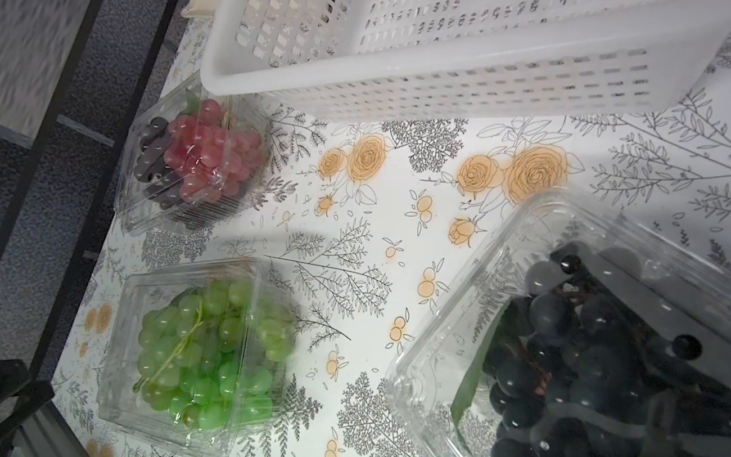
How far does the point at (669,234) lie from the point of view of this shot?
18.4 centimeters
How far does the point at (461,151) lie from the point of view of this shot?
27.9 centimeters
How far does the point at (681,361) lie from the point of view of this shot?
10.9 centimeters
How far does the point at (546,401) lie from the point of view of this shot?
13.3 centimeters
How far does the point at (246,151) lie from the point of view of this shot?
38.7 centimeters
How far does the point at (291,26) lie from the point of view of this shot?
35.0 centimeters
